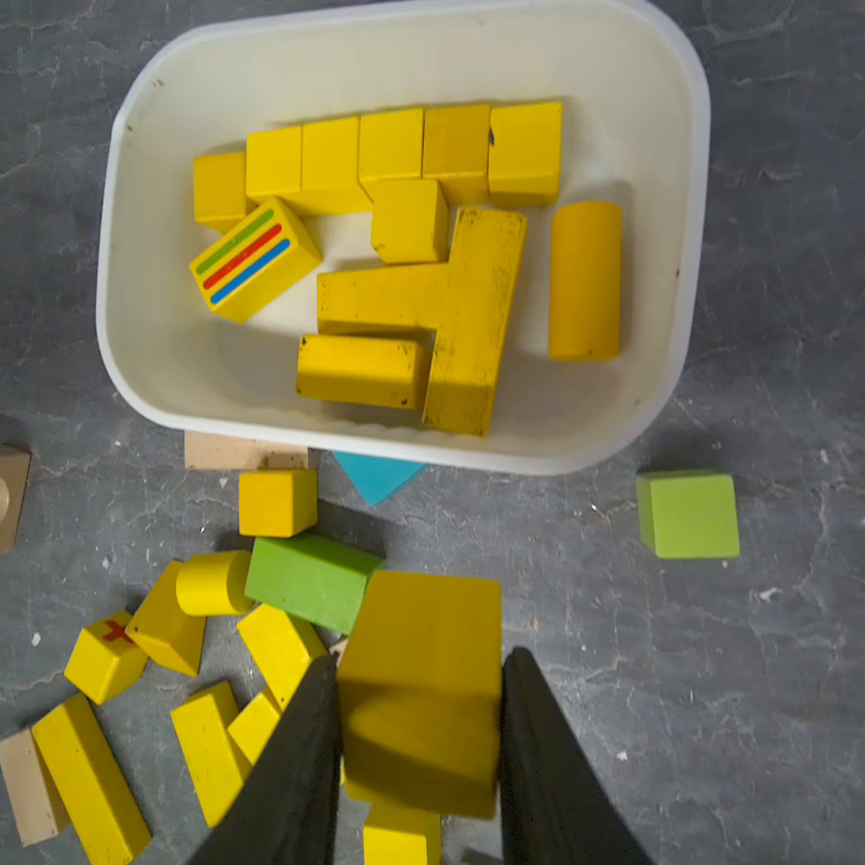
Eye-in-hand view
In real life, the cylinder is about 6.3 centimeters long.
The direct distance between the cylinder at (584, 280) and the white tub at (659, 225) works out to 3.3 centimeters.
The true width of the cylinder is 2.9 centimeters.
To grasp the yellow cube, the gripper must open about 3.8 centimeters.
Depth comparison of the white tub and the yellow cube: the farther is the yellow cube.
The estimated distance from the yellow cube at (107, 656) to the long bar at (473, 324) is 25.1 centimeters.
